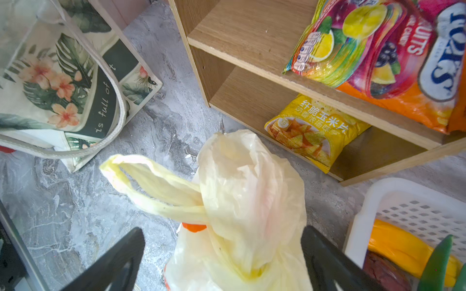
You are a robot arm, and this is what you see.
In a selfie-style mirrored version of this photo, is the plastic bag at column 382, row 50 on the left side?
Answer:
Yes.
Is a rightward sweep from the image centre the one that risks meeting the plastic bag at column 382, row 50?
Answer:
Yes.
